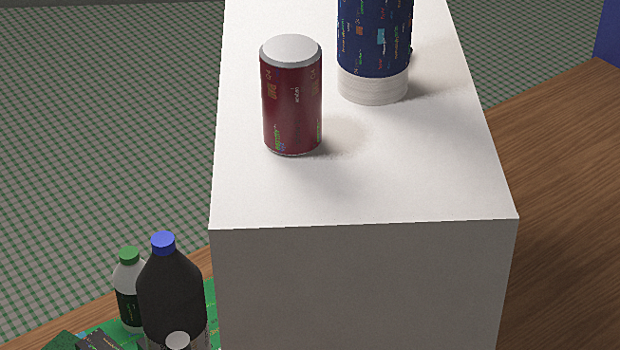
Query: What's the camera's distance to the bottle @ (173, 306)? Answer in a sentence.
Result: It's 114.3 centimeters away.
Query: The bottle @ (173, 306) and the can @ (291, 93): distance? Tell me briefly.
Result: Estimated: 37.5 centimeters.
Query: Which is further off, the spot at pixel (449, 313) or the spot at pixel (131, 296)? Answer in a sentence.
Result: It would be the spot at pixel (131, 296).
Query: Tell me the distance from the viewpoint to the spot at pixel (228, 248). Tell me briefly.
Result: 90.3 centimeters from the camera.
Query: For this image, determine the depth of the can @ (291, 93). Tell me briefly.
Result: Somewhere near 91.8 centimeters.
